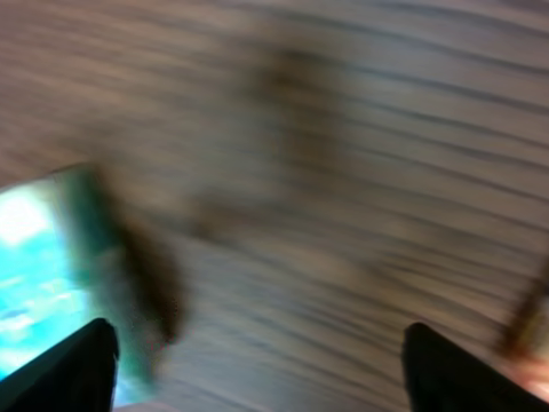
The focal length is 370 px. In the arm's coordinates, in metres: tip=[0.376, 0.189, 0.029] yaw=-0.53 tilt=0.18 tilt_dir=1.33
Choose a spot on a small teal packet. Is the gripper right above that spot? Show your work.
Small teal packet: pixel (16, 261)
Spot straight below the gripper: (274, 280)
Gap right in the picture ≈ -0.070 m
Gap up in the picture ≈ 0.017 m
Picture right, in the arm's axes = (cos(yaw), sin(yaw)) = (cos(-0.53), sin(-0.53)) = (0.863, -0.506)
Picture up, in the arm's axes = (-sin(yaw), cos(yaw)) = (0.506, 0.863)
Move = gap right × picture right + gap up × picture up = -0.070 × (0.863, -0.506) + 0.017 × (0.506, 0.863) = (-0.052, 0.050) m
New position = tip + move = (0.376, 0.189) + (-0.052, 0.050) = (0.324, 0.239) m
Distance to move = √((-0.052)² + 0.050²) = 0.072 m
Lined up (within 0.02 m)? 0.072 ≥ 0.02, so no
